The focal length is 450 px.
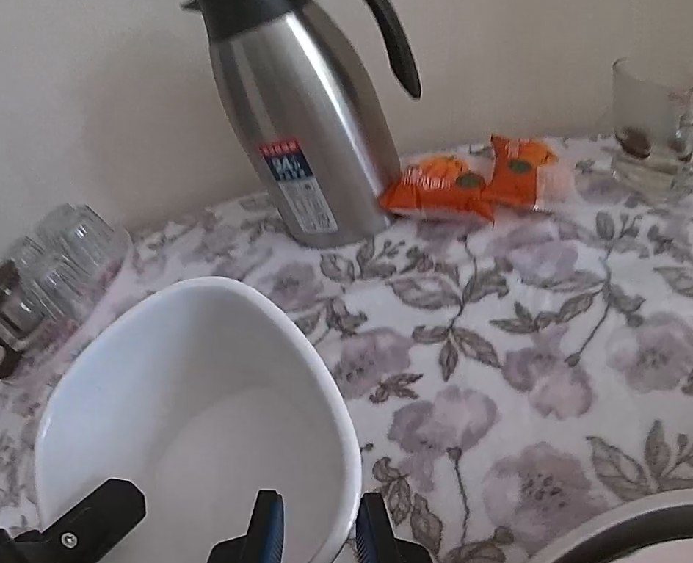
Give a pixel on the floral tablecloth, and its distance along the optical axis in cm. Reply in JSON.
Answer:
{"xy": [561, 338], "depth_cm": 27.8}

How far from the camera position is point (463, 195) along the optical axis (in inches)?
14.44

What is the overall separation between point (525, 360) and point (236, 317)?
0.670 ft

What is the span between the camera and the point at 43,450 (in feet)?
0.43

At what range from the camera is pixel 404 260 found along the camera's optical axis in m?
0.38

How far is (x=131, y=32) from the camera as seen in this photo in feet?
1.40

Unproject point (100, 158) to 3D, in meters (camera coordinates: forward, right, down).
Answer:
(0.541, -0.327, -0.186)

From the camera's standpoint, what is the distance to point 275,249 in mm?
449

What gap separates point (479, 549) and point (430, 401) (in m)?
0.10

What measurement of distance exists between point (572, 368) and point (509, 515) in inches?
4.11

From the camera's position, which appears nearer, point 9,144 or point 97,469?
point 97,469

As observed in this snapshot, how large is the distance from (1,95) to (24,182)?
153 millimetres

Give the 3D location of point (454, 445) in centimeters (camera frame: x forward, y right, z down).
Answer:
(25.1, 6.6, 9.5)

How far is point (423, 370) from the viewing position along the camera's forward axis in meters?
0.30

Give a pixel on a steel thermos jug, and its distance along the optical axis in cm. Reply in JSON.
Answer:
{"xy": [305, 111], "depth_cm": 34.1}

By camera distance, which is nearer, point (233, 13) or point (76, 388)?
point (76, 388)

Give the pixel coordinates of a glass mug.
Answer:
(657,125)

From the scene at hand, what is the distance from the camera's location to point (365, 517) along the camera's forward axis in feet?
0.32

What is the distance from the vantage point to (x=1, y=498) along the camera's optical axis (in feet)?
1.11

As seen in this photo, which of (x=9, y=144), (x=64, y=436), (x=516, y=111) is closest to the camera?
(x=64, y=436)
